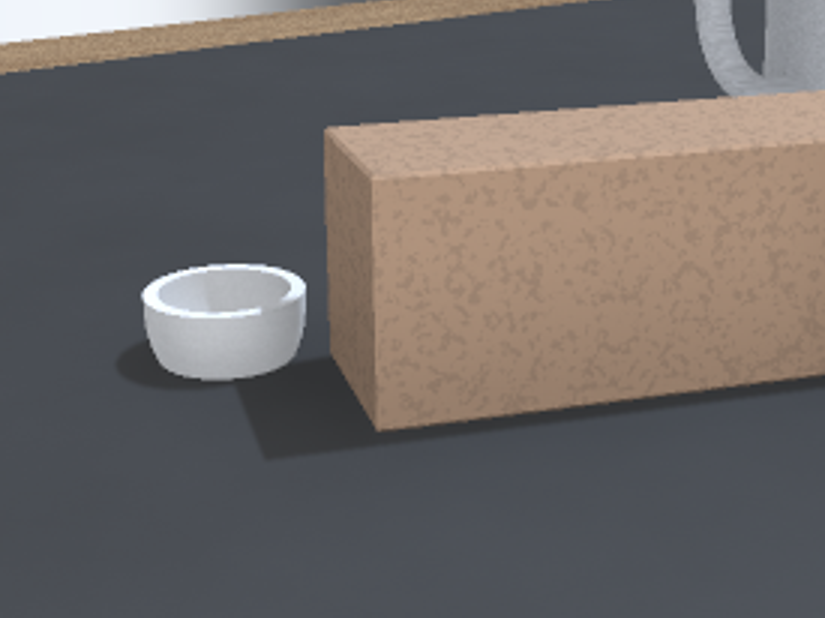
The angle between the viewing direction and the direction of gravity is 70 deg.
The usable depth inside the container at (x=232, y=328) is 1.1 cm.
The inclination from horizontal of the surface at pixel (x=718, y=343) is 90 deg.
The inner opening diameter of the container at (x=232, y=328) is 2.8 cm.
